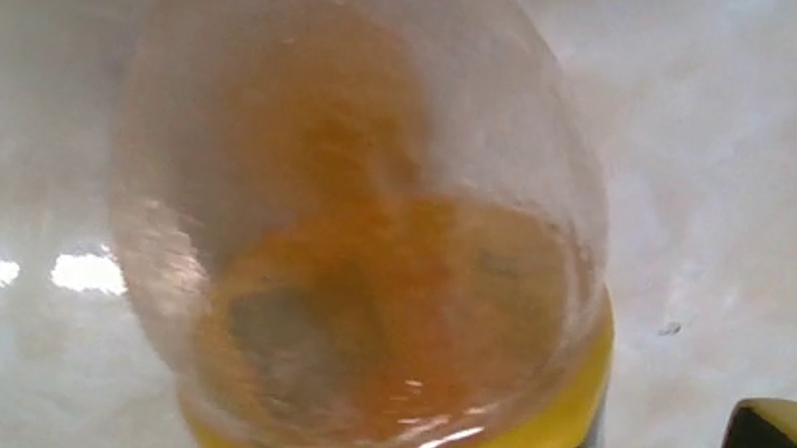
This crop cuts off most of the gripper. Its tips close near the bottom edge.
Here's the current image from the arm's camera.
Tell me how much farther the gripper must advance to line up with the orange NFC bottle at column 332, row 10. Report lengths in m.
About 0.052 m
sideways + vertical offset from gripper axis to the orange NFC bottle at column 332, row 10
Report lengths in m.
Left by 0.002 m and up by 0.038 m
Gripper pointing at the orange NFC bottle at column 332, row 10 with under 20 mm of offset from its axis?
No
